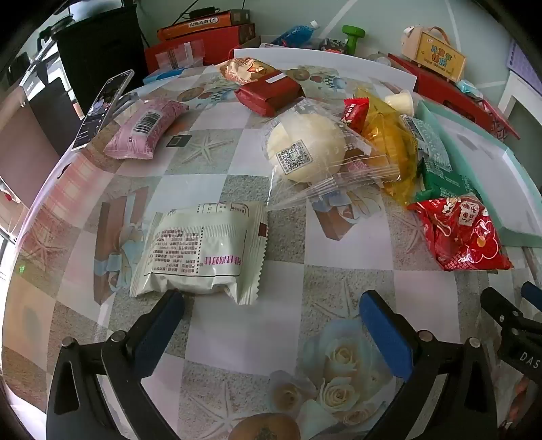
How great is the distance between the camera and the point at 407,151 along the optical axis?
0.396 feet

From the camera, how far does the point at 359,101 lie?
0.126 m

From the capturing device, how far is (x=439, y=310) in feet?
0.325

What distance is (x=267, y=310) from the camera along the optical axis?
107mm

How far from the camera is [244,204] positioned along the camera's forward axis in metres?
0.124

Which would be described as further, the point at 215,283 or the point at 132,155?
the point at 132,155

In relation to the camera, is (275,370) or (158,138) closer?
(275,370)

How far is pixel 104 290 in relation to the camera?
0.361 feet

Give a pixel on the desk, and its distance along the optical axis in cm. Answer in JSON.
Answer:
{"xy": [236, 162], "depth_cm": 16.0}

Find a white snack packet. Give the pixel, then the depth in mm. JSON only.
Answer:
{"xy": [199, 250], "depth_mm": 105}

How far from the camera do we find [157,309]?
84mm

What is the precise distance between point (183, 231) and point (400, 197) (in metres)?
0.156

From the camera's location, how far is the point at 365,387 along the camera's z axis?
0.082 m

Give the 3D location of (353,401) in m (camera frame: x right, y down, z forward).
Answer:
(0.045, 0.093, 0.079)

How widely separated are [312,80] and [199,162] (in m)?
0.235

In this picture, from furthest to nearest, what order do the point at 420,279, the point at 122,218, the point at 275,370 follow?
the point at 122,218
the point at 420,279
the point at 275,370

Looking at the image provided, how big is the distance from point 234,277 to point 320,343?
0.190 feet

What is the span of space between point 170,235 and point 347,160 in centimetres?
11.6

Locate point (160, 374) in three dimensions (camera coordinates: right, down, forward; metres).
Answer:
(-0.063, 0.081, 0.086)

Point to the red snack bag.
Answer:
(460, 233)
